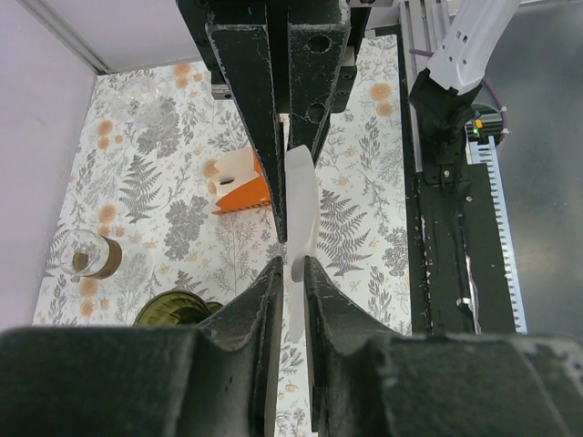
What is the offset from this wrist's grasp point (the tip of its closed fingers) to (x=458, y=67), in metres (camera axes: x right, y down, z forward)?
(0.206, -0.211, 0.298)

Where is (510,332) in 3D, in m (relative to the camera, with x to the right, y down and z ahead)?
(0.295, 0.157, 0.489)

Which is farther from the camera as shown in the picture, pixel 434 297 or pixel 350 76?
pixel 434 297

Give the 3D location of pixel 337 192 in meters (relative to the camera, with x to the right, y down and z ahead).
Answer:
(0.071, -0.047, 0.629)

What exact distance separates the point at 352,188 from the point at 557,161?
325 millimetres

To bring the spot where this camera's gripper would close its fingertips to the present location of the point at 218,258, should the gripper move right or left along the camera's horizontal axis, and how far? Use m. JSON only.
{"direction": "left", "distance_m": 0.139}

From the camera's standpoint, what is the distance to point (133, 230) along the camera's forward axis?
0.70 meters

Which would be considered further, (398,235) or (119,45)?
(119,45)

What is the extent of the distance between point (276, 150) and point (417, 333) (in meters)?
0.44

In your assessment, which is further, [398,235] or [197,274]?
[197,274]

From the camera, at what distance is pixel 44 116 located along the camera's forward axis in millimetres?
742

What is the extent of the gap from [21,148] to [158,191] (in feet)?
0.90

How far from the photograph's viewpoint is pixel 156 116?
2.554 ft

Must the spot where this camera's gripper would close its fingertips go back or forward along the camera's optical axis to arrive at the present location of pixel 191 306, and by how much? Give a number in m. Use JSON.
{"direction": "forward", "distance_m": 0.279}

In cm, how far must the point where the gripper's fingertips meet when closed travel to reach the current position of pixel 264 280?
3.6

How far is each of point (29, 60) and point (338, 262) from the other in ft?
2.42

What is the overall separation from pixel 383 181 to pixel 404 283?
0.18 metres

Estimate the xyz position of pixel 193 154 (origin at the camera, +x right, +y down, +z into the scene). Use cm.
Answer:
(-21.0, -13.2, 72.3)

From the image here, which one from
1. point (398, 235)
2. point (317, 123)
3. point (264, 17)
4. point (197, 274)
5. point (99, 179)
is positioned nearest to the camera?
point (264, 17)

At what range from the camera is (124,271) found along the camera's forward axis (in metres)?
0.67

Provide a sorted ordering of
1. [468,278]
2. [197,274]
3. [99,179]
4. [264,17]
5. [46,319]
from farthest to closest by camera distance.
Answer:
[99,179], [46,319], [197,274], [468,278], [264,17]

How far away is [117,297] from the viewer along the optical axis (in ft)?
2.17

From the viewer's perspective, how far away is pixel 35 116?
0.72 metres

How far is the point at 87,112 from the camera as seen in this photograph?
0.84 metres

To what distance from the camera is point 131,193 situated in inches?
28.67

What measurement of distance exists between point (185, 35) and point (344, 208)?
555 millimetres

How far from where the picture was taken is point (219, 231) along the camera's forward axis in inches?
25.83
